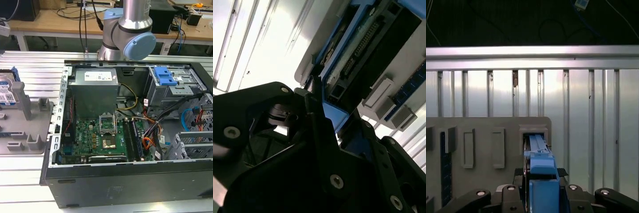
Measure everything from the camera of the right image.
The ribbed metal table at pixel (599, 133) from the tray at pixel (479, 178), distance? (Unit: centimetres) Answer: 20.1 cm.
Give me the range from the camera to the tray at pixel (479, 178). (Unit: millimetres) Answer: 269 mm.
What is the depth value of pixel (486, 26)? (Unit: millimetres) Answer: 1107 mm.
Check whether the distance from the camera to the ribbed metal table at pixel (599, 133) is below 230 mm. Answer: No.
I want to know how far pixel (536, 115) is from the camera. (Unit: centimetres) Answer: 27.8 cm.
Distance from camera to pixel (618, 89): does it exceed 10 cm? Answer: Yes.
